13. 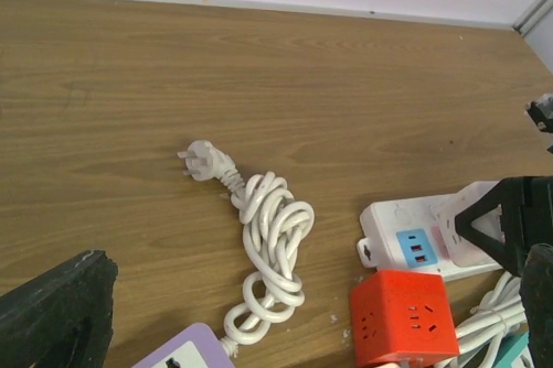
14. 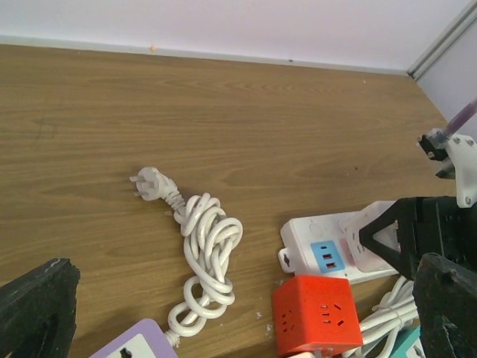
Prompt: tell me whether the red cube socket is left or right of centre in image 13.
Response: Right.

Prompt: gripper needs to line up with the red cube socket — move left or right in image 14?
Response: Right.

